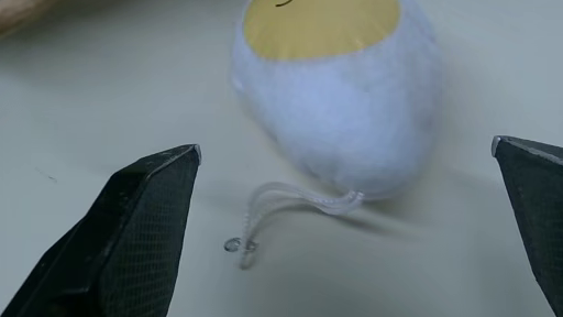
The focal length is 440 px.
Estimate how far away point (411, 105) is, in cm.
11.6
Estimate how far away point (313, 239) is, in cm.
12.6
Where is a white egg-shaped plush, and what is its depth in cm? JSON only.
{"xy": [334, 65], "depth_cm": 11.5}
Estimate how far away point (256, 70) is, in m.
0.13
